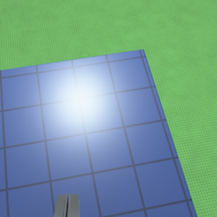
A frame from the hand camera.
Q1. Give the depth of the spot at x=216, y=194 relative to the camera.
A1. 116 cm.

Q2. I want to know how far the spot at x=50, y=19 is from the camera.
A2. 148 cm.

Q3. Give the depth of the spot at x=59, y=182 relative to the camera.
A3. 31 cm.

